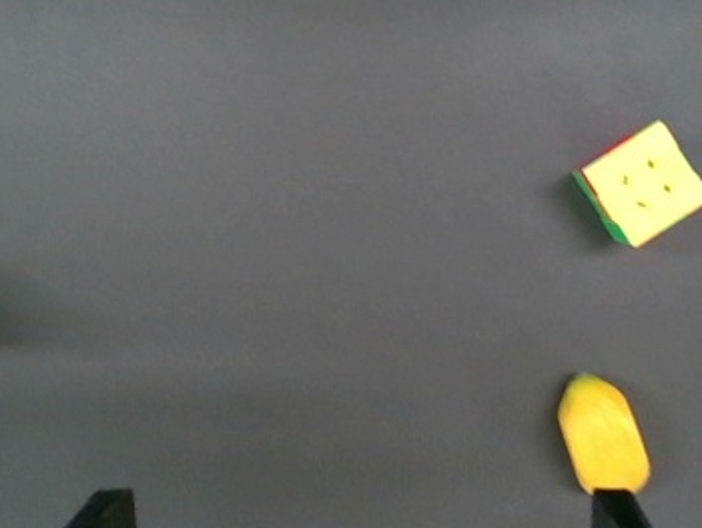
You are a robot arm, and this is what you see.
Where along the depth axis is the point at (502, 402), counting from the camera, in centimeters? Depth: 53.3 cm.
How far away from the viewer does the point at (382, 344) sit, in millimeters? It's roughly 539 mm from the lens.
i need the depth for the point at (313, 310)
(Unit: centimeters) I'd say 54.3 cm.
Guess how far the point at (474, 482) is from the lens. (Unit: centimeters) The camera is 54.2 cm from the point at (474, 482).
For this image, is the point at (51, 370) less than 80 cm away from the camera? Yes.
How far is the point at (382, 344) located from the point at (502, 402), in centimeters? Around 9.2 cm.
